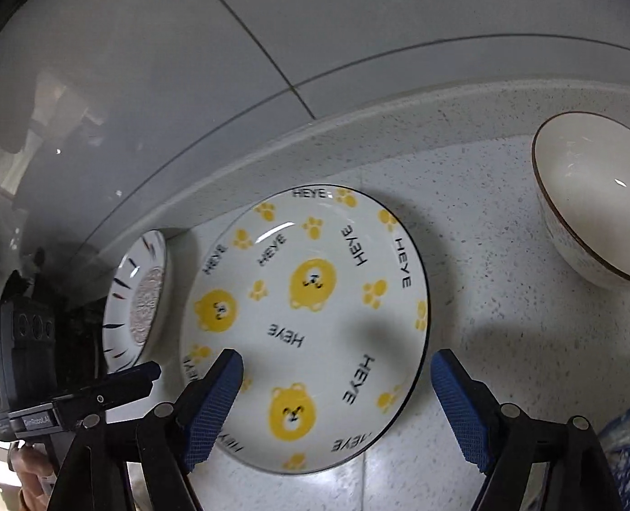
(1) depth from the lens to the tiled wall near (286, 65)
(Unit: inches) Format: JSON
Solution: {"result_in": 7.3}
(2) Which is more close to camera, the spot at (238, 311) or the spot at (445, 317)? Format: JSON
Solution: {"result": "spot at (445, 317)"}
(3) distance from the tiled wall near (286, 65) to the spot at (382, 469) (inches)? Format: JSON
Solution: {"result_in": 11.7}
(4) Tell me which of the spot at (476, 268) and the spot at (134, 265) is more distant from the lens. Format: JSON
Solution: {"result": "spot at (134, 265)"}
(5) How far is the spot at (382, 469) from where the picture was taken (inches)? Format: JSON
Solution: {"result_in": 5.2}
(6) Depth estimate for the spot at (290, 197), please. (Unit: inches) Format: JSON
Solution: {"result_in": 9.7}
